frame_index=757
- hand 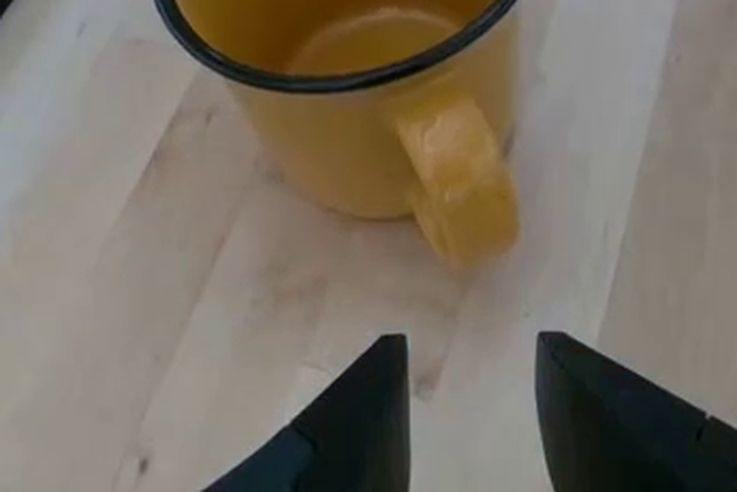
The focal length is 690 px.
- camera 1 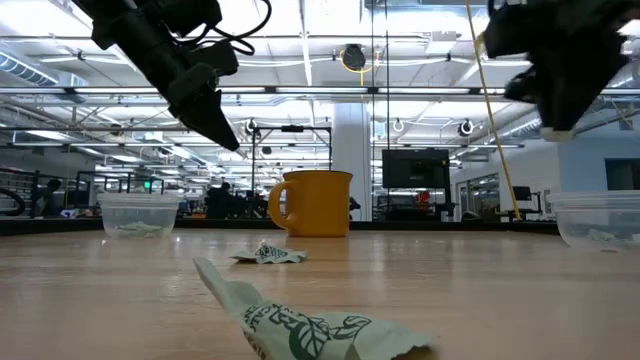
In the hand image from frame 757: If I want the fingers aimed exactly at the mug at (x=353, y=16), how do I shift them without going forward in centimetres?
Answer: left by 3.1 cm, up by 4.2 cm
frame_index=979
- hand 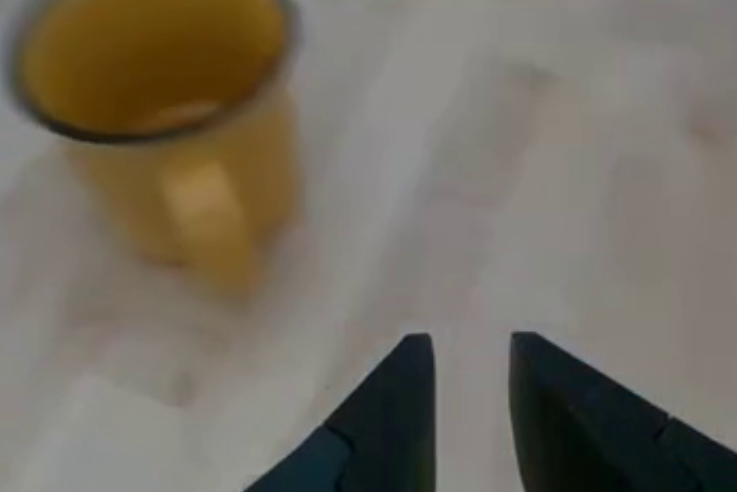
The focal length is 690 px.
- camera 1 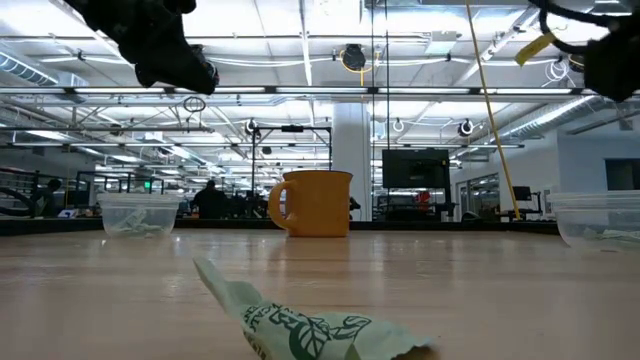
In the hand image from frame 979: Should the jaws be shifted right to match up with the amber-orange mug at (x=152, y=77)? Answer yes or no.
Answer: no
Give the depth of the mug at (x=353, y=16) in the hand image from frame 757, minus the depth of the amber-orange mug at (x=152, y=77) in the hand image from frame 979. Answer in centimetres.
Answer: -5.4 cm
